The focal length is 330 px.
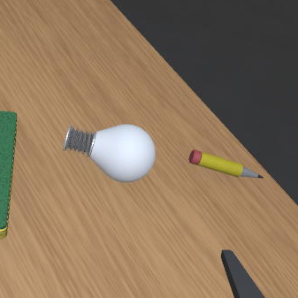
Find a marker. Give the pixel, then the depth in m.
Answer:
(221, 164), 0.370 m

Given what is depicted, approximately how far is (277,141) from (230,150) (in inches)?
3.30

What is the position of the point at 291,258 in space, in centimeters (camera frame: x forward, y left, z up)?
(34.7, -14.4, -11.1)

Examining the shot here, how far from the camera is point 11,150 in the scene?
0.282 meters

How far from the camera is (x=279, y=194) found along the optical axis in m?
0.392

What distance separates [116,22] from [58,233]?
332 mm

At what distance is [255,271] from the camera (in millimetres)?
325

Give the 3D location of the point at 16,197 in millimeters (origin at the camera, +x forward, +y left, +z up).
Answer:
(288, 117, -43)

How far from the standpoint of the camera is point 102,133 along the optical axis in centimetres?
30.5

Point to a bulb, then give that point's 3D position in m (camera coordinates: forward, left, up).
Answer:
[116,150], at (0.292, 0.029, -0.002)

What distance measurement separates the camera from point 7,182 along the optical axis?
26.5 cm

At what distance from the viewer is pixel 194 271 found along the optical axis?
0.304 m

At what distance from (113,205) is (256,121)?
25.0 centimetres

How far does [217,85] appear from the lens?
48.0 cm

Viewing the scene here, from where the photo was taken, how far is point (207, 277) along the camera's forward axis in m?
0.305
